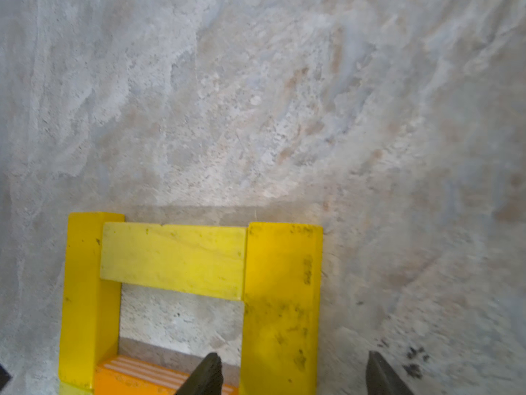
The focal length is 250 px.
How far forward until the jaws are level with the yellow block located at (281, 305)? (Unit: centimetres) 1.3cm
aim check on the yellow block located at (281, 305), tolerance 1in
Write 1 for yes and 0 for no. 1
